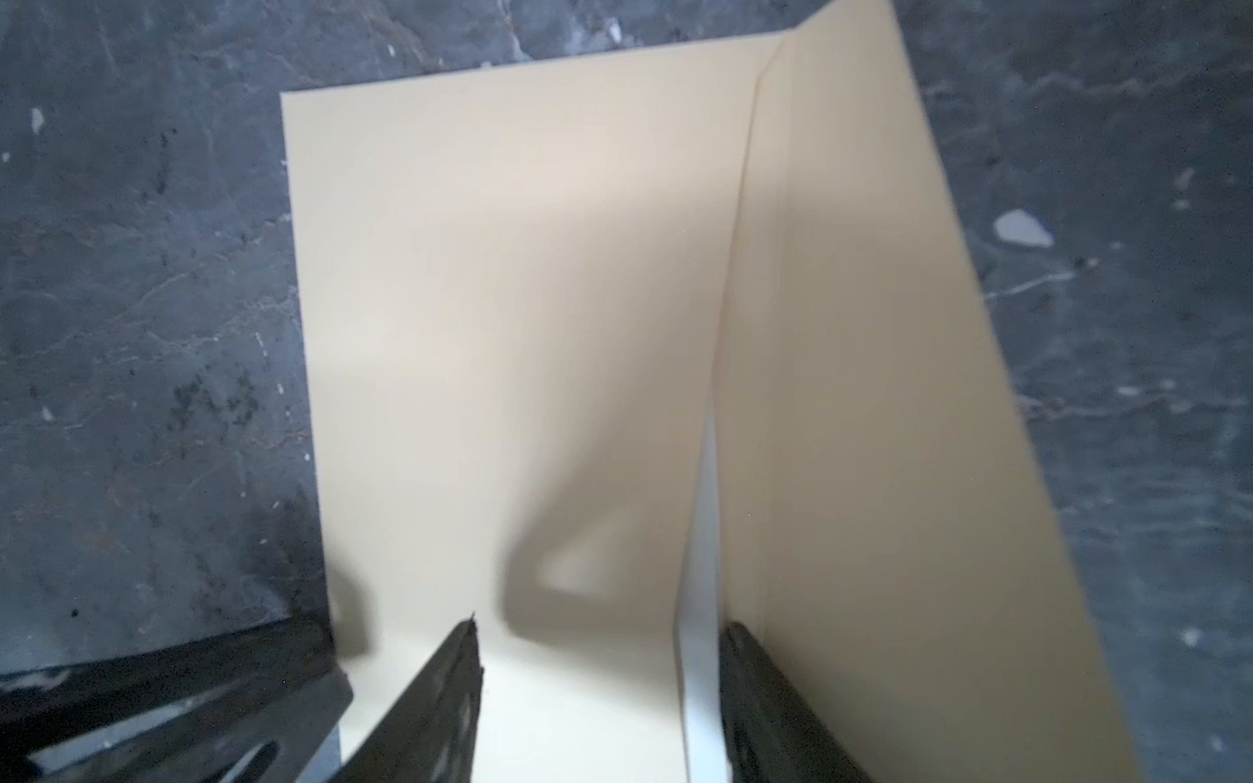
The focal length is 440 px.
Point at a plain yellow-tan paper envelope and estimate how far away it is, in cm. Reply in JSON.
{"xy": [508, 305], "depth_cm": 9.7}
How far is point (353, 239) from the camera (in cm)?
10.3
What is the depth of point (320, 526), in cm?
11.6
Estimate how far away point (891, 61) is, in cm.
7.7
